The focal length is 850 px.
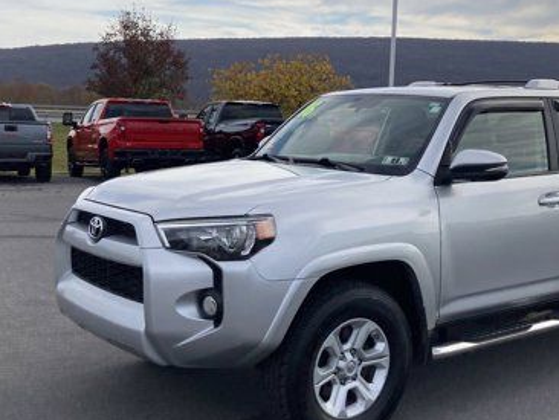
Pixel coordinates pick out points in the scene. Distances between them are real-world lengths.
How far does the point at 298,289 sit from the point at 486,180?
4.65ft

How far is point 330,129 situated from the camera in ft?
17.3

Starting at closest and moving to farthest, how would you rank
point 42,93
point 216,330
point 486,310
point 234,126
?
1. point 216,330
2. point 486,310
3. point 234,126
4. point 42,93

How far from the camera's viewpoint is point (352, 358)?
13.5 ft

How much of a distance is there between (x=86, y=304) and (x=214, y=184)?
0.87 meters

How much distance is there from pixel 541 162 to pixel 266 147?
5.70ft

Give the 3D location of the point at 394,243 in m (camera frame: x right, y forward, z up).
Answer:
(0.56, 4.10, -0.16)

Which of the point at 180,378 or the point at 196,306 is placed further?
the point at 180,378

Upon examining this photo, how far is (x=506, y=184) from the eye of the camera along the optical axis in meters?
4.72

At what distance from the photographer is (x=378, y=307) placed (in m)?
4.07

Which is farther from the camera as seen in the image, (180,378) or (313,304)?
(180,378)

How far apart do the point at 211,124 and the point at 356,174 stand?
58.7 ft

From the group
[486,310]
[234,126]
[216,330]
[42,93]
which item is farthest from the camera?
[42,93]

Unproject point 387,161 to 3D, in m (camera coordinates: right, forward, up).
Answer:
(0.59, 4.61, 0.27)

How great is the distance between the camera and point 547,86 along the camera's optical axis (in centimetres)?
546

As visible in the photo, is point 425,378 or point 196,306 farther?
point 425,378

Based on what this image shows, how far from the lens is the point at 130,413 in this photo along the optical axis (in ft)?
14.8

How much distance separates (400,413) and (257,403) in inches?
30.5

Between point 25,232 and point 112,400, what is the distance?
6.63m

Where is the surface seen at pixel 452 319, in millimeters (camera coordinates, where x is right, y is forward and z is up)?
(920, 4454, -585)

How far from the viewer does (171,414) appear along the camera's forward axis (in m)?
4.49

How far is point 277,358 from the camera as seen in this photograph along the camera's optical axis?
3.91 meters

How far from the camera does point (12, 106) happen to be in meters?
20.6
